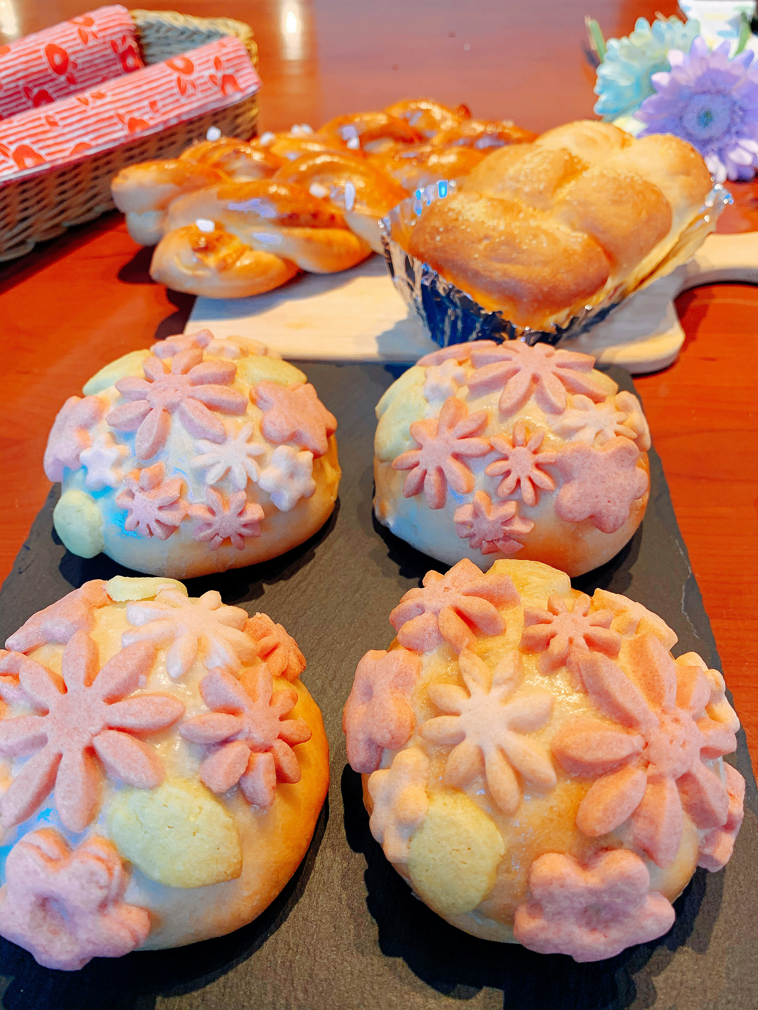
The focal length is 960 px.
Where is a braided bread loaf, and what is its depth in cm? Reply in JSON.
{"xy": [563, 221], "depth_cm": 36.8}
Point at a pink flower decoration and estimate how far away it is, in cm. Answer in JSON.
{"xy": [647, 749], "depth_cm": 22.0}
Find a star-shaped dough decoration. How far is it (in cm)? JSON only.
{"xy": [491, 729], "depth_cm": 22.3}
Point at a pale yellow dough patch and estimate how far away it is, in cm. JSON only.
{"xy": [177, 834], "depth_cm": 21.9}
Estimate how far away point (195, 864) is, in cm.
22.0
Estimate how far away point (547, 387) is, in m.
0.297
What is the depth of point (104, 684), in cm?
22.8
